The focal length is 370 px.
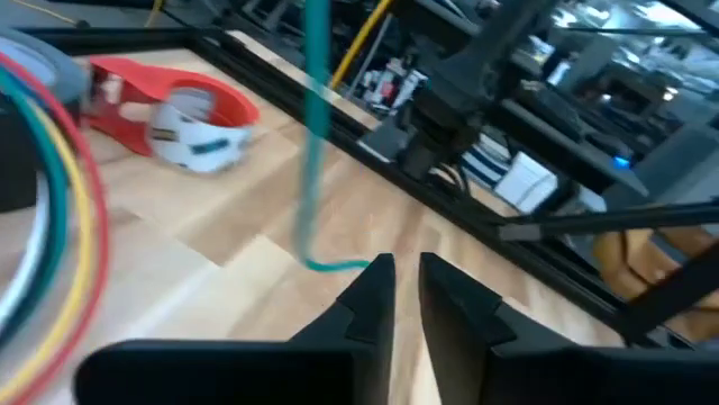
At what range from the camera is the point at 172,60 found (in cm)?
45.9

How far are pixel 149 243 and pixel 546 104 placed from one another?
80.1cm

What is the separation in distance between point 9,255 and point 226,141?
0.162 meters

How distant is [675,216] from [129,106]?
1.898 ft

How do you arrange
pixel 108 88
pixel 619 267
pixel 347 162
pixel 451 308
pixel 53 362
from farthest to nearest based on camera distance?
pixel 619 267, pixel 347 162, pixel 108 88, pixel 53 362, pixel 451 308

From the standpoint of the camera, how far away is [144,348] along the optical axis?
3.5cm

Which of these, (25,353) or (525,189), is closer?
(25,353)

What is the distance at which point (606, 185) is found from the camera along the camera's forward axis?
0.762 m

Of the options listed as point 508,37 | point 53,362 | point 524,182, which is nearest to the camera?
point 53,362

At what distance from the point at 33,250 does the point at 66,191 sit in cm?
3.2

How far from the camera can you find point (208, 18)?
286.6 centimetres

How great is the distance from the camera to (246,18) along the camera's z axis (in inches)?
103.10

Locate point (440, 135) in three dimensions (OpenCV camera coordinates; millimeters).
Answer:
(98, -89, 457)

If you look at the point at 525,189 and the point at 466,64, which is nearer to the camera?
the point at 466,64

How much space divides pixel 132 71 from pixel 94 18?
8.109 feet

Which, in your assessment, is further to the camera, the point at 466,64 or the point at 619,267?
the point at 619,267

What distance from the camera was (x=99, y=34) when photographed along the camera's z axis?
39.2 centimetres

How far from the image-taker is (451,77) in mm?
425

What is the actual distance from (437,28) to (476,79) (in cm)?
45.5

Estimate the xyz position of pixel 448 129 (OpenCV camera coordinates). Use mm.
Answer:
(105, -93, 445)

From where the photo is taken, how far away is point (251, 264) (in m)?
0.283

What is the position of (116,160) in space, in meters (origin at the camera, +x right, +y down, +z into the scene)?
(-0.201, -0.038, 0.295)

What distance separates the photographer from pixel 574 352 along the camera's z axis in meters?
0.036
